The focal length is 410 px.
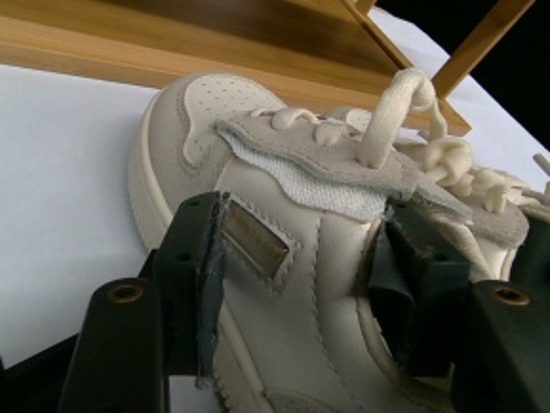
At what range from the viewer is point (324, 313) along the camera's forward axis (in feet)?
0.28

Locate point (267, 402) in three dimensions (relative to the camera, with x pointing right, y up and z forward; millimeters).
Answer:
(-2, -43, 90)

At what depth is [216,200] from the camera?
97 mm

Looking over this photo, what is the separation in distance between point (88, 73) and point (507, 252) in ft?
0.57

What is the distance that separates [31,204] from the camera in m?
0.13

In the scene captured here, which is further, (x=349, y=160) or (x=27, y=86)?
(x=27, y=86)

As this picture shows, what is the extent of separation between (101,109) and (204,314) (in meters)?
0.13

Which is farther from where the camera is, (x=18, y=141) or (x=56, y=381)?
(x=18, y=141)

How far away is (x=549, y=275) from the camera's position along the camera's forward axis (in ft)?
0.41

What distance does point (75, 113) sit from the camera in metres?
0.16

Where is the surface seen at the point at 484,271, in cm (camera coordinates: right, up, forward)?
(5.1, -1.6, 10.2)

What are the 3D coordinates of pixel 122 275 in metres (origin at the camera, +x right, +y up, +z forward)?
(-0.049, -0.022, 0.129)

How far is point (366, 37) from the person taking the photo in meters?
0.40

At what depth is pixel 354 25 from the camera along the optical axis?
41.0 centimetres

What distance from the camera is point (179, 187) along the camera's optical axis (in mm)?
119

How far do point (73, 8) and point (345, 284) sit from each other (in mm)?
201

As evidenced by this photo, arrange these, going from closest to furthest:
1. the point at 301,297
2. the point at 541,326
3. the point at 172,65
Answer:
1. the point at 541,326
2. the point at 301,297
3. the point at 172,65

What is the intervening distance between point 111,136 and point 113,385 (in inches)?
5.26

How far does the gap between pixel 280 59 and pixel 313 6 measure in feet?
0.47

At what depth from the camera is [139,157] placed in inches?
5.15

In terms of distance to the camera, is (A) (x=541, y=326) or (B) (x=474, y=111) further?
(B) (x=474, y=111)

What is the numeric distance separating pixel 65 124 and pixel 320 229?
11.9 cm

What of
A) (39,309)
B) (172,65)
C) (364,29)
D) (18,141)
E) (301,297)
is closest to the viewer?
(301,297)
